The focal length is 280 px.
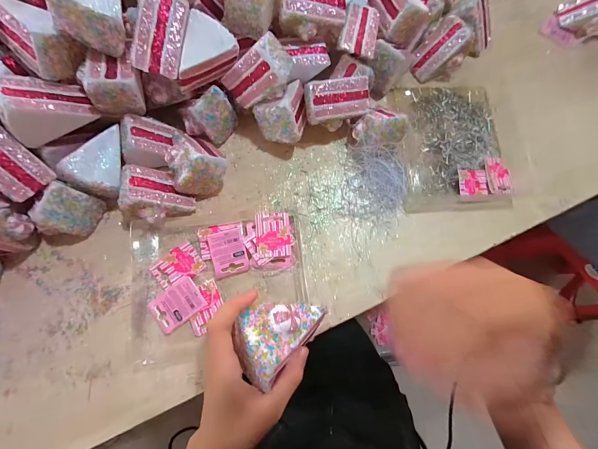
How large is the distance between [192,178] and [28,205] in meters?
0.188

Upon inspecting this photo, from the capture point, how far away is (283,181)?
411 mm

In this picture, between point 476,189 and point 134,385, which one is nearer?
point 134,385

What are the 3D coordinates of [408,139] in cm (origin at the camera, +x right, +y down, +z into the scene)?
(16.8, -13.0, 43.3)

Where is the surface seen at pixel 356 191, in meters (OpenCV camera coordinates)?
(0.085, -0.048, 0.415)

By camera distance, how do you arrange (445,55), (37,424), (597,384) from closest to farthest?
(37,424)
(445,55)
(597,384)

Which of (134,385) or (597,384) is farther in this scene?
(597,384)

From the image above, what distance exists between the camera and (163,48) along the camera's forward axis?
320 mm

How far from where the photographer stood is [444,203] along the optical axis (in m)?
0.418

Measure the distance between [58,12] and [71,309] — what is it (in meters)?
0.327

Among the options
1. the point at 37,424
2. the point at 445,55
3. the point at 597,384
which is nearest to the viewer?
the point at 37,424

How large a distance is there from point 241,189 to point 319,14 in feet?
0.828

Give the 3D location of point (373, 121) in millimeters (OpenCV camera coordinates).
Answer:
(101, -139, 378)

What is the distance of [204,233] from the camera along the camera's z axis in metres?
0.377

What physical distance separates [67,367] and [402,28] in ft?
2.058

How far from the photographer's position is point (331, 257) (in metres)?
0.392

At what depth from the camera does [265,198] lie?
1.324ft

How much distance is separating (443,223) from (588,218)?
0.506m

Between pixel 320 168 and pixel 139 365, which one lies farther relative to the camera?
pixel 320 168

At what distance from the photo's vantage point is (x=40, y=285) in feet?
1.159

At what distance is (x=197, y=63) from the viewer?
33.0 cm

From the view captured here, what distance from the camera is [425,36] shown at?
1.469ft

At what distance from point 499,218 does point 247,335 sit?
406 mm
